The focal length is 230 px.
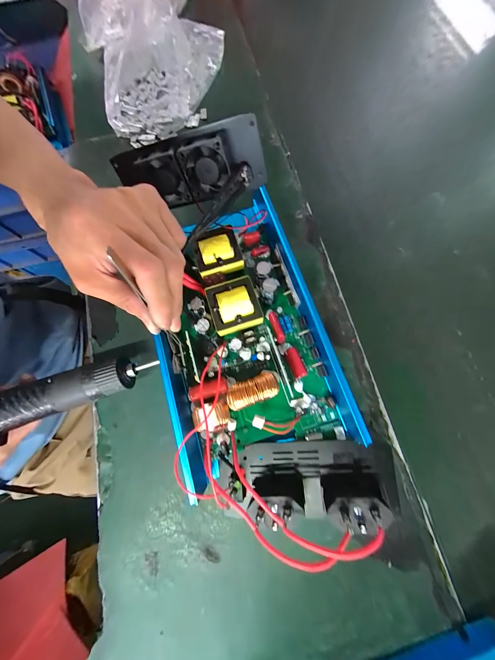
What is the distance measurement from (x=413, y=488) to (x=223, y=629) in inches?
7.68

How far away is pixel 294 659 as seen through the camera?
0.177 metres

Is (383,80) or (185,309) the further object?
(383,80)

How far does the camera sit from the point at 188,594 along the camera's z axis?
0.626ft

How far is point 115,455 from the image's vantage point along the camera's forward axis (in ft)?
0.723

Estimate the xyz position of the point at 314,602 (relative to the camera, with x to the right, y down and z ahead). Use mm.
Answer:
(54, 223, 186)

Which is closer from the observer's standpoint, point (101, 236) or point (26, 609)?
point (101, 236)

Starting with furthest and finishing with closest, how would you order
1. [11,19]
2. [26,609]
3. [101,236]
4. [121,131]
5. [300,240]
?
[11,19] > [26,609] > [121,131] > [300,240] > [101,236]

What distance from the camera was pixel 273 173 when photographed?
0.984ft

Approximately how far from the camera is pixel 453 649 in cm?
17.1

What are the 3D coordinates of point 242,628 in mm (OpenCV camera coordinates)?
(-4, 239, 182)

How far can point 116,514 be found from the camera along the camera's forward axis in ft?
0.678

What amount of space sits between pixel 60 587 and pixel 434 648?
3.124ft

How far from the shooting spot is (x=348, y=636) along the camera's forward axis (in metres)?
0.178

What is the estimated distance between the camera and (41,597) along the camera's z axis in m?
0.628

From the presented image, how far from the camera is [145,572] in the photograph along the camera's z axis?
7.74 inches

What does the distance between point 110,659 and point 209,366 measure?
24.3 centimetres

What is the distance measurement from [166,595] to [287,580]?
10.3 centimetres

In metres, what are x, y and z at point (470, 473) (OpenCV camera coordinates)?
(0.208, 0.134, 0.213)

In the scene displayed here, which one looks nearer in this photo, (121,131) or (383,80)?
(121,131)

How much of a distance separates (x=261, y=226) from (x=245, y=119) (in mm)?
85

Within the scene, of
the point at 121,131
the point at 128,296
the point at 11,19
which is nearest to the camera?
the point at 128,296

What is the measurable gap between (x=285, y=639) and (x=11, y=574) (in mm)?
971
